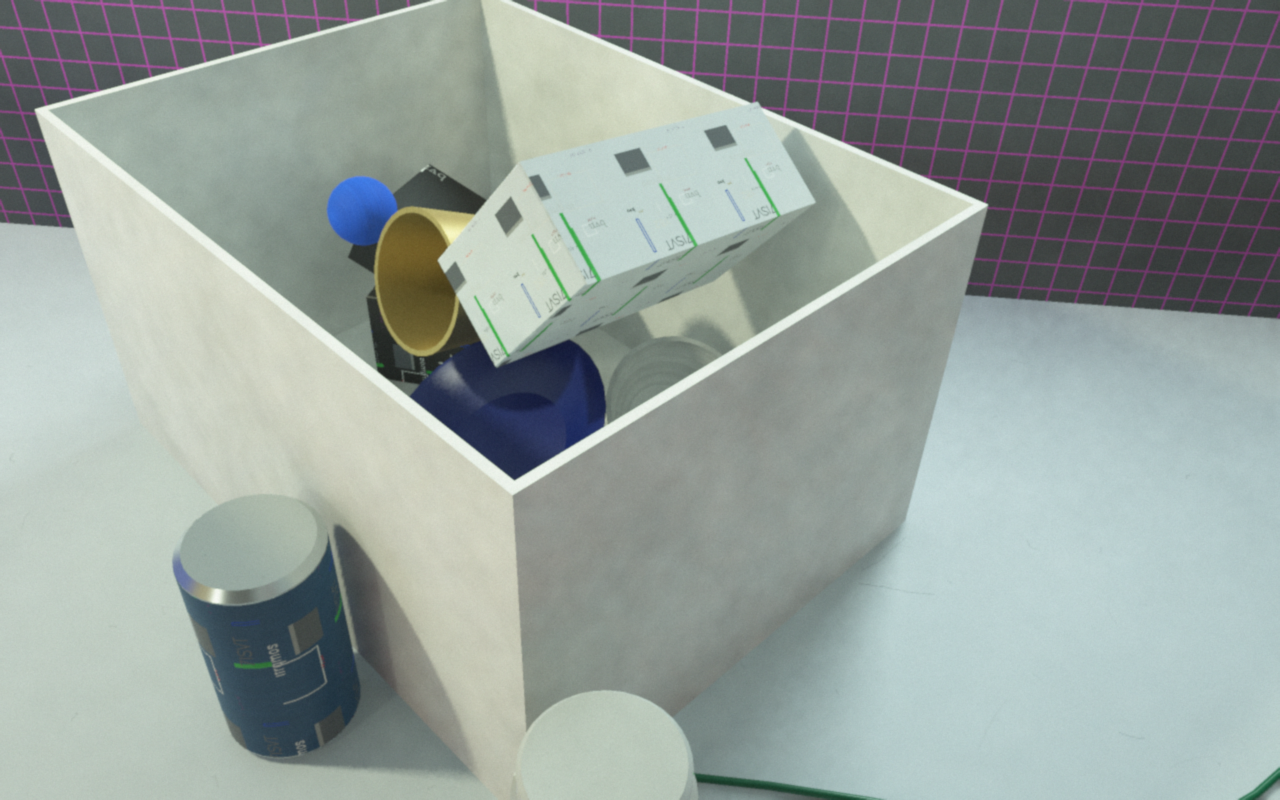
sensor-to-can at <270, 622> distance:
47.1cm
3D dist the spot at pixel <925, 474> to the can at <270, 622>:
42.1cm
the box at <620, 227> depth (from camera):
49.6cm
